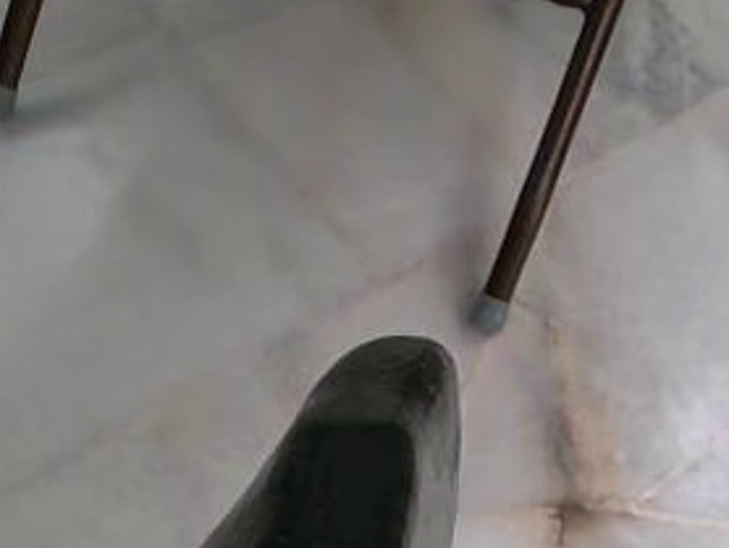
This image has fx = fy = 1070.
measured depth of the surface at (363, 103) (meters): 0.895
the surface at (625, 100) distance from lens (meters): 0.906
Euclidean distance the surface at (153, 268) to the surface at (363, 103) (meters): 0.220
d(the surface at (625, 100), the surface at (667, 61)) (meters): 0.059
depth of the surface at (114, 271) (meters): 0.831
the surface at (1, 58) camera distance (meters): 0.840
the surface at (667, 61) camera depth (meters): 0.925
